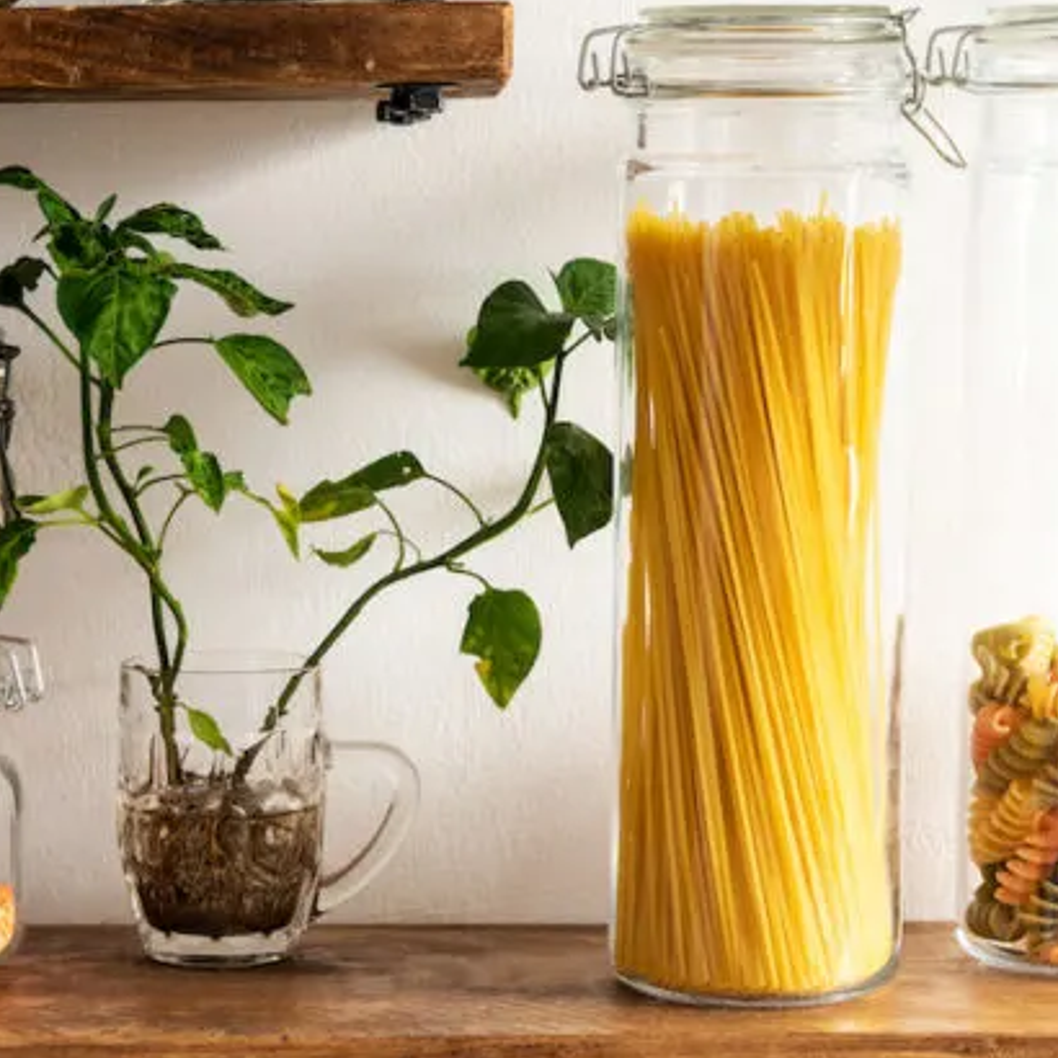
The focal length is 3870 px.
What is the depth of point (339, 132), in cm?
141.2
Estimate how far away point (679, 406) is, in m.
1.27
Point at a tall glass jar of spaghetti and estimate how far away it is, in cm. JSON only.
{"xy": [762, 501], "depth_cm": 126.3}
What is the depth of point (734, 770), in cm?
126.3
